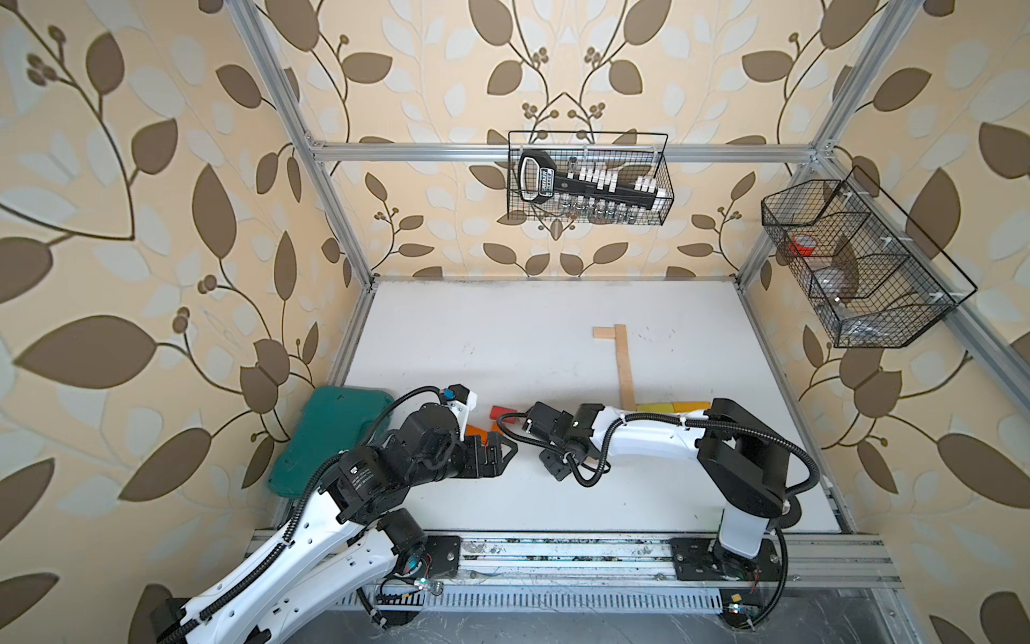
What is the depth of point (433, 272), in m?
1.253
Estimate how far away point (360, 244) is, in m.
1.169
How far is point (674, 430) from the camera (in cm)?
51.8
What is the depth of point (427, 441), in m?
0.526
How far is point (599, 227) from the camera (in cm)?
112.8
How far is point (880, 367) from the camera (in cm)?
78.4
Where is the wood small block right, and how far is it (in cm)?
(600, 333), 109.2 cm
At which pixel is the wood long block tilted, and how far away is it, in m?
(622, 347), 1.063 m
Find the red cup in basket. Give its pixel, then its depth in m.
(803, 244), 0.819 m
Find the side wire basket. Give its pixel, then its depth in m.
(875, 279), 0.742 m
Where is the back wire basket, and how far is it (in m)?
(650, 162), 0.938 m
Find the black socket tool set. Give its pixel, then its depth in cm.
(539, 180), 87.3 cm
